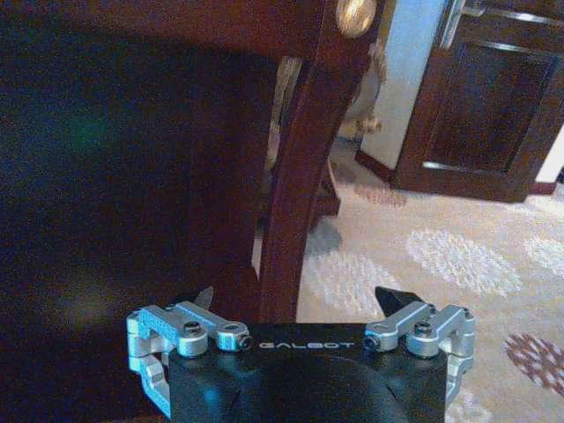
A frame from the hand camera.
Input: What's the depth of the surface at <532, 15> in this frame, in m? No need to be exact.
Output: 1.49 metres from the camera.
